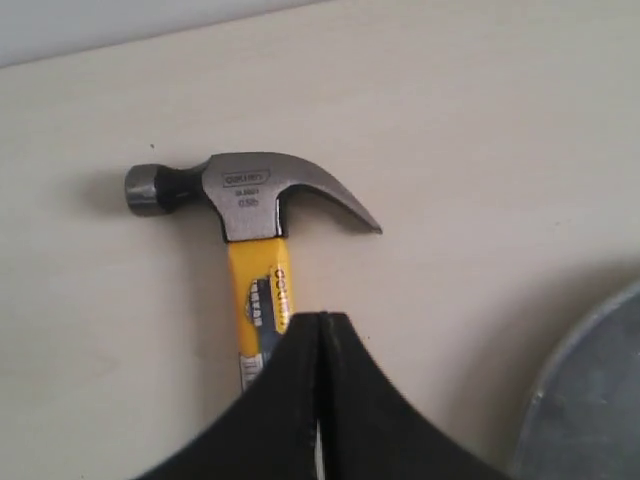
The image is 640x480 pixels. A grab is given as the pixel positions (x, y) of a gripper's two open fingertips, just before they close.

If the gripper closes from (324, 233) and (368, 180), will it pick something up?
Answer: Yes

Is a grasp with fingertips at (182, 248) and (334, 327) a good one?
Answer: Yes

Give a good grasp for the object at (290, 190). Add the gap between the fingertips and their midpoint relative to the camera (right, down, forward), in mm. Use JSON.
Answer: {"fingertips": [[204, 241], [309, 145]], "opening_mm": 63, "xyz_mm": [-27, -11, 217]}

